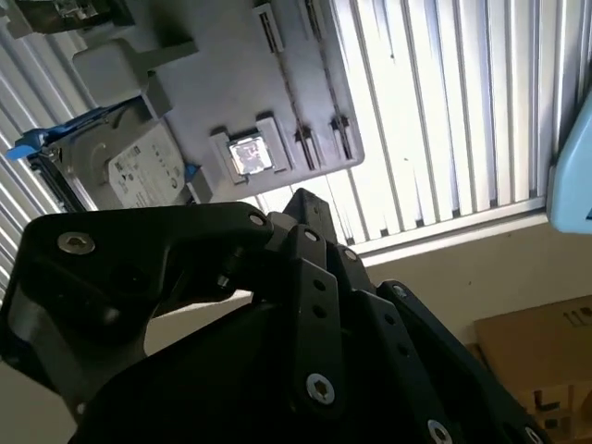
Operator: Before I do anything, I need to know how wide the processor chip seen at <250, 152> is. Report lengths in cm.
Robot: Approx. 3.5 centimetres
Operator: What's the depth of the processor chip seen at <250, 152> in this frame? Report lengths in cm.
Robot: Approx. 34.5 centimetres
